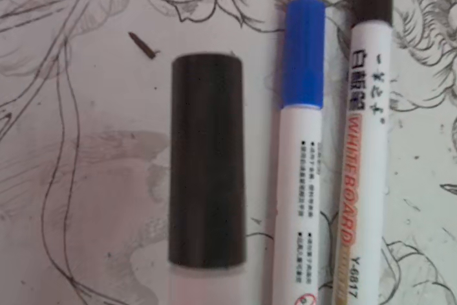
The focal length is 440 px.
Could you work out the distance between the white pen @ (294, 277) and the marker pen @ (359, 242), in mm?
approx. 25 millimeters
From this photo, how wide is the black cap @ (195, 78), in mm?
approx. 12 millimeters
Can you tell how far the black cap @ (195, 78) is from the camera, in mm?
approx. 74 millimeters
